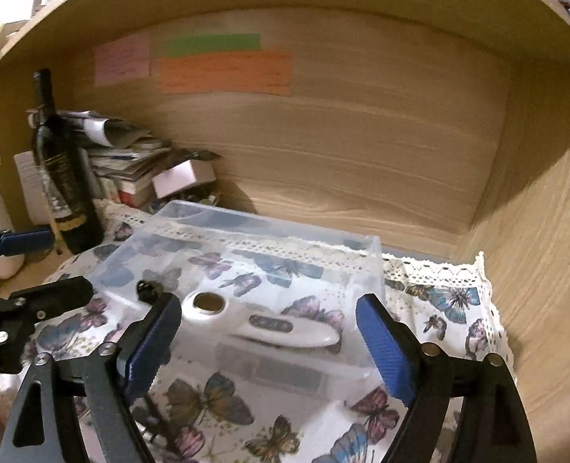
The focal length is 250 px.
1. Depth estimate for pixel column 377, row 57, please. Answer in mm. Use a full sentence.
The z-distance from the camera to pixel column 377, row 57 is 251 mm.
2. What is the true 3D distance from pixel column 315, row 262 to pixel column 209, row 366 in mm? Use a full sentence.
Measured point to point, pixel column 315, row 262 and pixel column 209, row 366 are 189 mm apart.
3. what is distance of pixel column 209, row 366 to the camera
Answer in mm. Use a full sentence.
Relative to the camera, pixel column 209, row 366 sits at a depth of 202 mm.
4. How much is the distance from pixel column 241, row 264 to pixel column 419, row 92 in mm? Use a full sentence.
The estimated distance from pixel column 419, row 92 to pixel column 241, row 264 is 330 mm.
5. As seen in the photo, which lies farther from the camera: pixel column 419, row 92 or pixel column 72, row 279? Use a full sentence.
Out of pixel column 419, row 92 and pixel column 72, row 279, the one further from the camera is pixel column 419, row 92.
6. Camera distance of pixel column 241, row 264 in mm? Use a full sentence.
The photo places pixel column 241, row 264 at a depth of 321 mm.
